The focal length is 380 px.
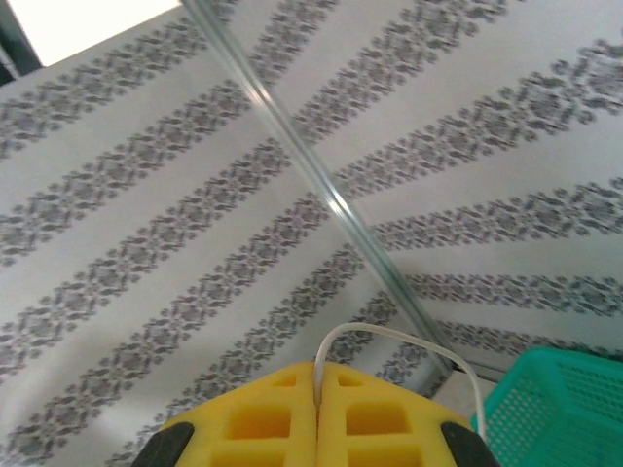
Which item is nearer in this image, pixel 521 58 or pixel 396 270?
pixel 521 58

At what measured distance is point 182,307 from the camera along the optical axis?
2.229 feet

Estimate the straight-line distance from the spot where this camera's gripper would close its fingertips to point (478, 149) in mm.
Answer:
472

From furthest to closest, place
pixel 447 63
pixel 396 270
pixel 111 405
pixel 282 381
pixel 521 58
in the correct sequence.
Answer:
pixel 396 270, pixel 111 405, pixel 447 63, pixel 521 58, pixel 282 381

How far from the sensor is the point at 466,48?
0.41 meters

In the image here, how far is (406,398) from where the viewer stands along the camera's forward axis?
72 millimetres

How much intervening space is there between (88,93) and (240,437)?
72.0 cm

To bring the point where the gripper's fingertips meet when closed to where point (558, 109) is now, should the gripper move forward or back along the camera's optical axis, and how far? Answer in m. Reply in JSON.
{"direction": "forward", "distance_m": 0.293}

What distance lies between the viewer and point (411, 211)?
0.67 metres

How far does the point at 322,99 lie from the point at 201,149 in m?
0.24

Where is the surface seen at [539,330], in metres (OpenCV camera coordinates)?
(0.374, 0.152, 0.623)

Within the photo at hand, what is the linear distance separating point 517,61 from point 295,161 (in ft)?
1.51

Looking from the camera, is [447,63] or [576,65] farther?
[447,63]

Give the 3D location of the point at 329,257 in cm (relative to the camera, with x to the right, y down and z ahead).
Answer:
(3.7, 4.1, 80.4)

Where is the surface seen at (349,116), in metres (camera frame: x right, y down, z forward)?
(0.062, -0.198, 0.625)

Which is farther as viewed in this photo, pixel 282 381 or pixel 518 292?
pixel 518 292

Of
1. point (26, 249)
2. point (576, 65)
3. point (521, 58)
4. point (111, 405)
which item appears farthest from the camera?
point (111, 405)

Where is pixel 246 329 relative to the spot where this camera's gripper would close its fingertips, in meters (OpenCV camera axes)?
(-0.124, 0.139, 0.632)

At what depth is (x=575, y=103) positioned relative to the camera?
1.219ft

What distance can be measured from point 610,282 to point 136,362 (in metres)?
0.71

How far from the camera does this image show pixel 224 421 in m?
0.07

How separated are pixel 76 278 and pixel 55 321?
72 millimetres

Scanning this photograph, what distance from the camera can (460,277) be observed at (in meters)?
0.69

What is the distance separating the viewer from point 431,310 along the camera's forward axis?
842mm

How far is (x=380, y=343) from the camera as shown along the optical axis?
33.12 inches

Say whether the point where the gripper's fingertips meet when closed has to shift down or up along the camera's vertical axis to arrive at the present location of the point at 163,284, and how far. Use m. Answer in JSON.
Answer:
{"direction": "down", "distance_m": 0.047}

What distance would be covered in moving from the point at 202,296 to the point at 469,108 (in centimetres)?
52.5
